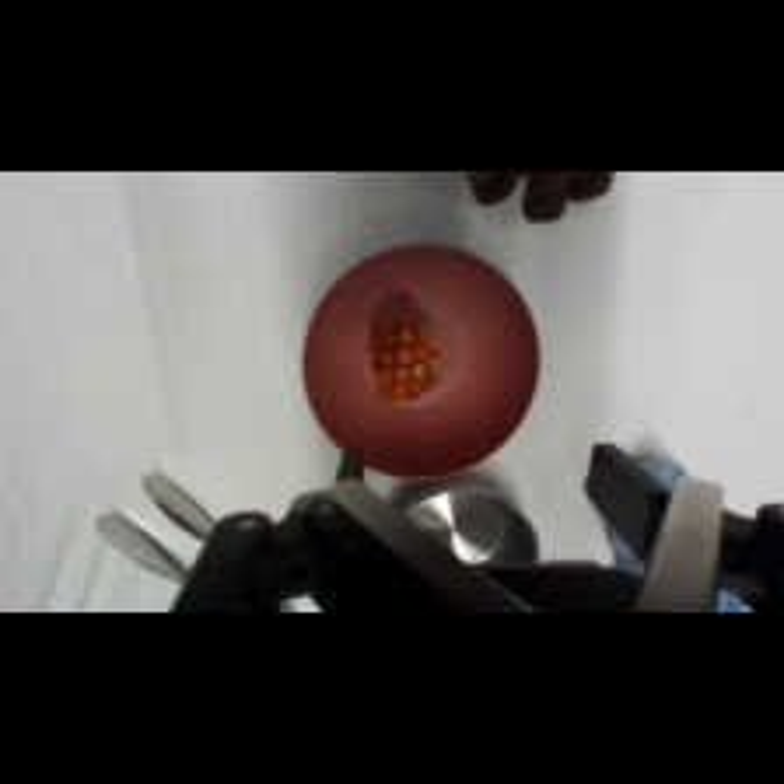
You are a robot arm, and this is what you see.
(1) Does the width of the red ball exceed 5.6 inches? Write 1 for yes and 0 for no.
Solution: 0
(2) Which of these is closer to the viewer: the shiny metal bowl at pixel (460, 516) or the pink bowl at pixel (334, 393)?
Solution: pink bowl
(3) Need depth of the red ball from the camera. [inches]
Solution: 13.8
